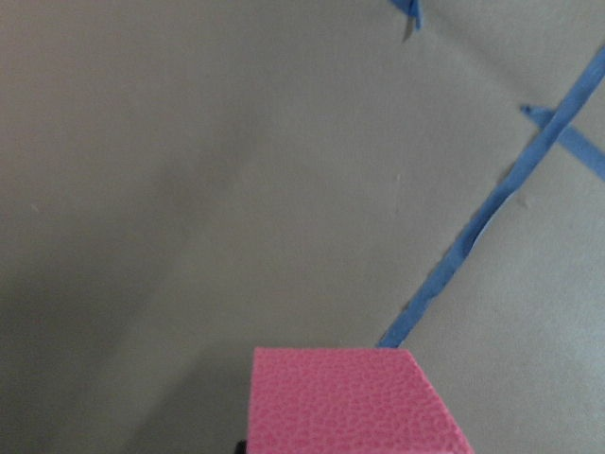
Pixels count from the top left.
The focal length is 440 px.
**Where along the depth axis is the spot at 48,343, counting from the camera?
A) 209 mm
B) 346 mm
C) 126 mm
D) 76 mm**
A) 209 mm

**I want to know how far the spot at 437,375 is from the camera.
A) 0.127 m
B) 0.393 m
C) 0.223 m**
C) 0.223 m

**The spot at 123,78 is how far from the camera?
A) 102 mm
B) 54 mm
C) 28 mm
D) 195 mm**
D) 195 mm

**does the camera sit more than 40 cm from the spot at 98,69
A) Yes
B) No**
B) No

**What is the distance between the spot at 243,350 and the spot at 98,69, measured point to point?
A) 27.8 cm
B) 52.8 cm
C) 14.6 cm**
C) 14.6 cm

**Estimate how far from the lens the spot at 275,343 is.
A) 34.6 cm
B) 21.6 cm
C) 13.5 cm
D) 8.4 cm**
B) 21.6 cm

